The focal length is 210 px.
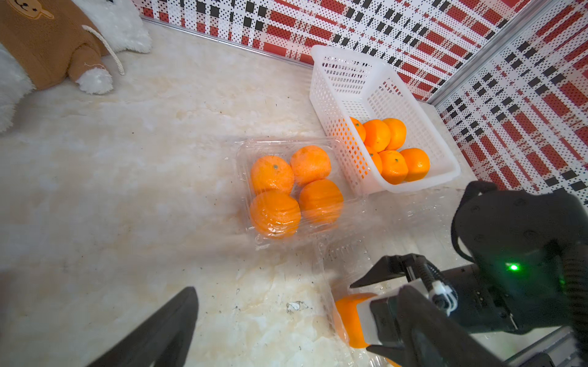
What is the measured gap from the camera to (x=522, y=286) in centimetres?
15.4

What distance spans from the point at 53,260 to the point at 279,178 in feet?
0.88

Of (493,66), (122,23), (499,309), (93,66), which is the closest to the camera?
(499,309)

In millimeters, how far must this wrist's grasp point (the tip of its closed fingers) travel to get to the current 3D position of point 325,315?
250

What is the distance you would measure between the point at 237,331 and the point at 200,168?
224 mm

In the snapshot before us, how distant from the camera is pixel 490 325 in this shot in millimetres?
187

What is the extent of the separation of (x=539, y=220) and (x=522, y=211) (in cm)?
1.1

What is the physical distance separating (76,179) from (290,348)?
34.3 cm

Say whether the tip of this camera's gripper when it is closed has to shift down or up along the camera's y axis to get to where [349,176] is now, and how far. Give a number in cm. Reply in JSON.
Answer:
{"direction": "up", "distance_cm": 5.9}

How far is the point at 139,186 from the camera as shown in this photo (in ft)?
0.95

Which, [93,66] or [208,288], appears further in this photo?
[93,66]

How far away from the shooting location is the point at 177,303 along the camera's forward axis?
0.08 meters

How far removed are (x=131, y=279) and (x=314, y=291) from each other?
0.24 metres

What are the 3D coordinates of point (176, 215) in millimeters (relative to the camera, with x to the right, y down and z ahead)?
(-169, 45, 289)

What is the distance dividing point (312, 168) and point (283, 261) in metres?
0.15

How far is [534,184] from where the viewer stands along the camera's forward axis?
0.59 meters

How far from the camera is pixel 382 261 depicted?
0.842 ft

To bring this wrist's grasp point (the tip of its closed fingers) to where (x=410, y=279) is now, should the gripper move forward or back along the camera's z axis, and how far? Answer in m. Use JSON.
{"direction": "forward", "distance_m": 0.143}

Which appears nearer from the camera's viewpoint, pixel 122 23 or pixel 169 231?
pixel 169 231

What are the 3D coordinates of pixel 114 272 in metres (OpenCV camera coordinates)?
(-0.211, 0.099, 0.238)

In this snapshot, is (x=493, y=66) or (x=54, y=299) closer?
(x=54, y=299)

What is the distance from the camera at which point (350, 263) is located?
0.36 m

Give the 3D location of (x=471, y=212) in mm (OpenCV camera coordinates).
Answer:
(146, 25, 172)

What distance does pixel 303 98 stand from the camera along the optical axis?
0.52 meters

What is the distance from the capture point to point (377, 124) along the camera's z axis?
462mm

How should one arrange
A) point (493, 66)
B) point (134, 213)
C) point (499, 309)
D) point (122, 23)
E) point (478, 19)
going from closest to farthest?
point (499, 309) < point (134, 213) < point (122, 23) < point (478, 19) < point (493, 66)

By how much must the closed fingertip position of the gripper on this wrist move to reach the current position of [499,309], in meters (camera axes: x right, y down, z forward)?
(0.178, 0.055, 0.086)
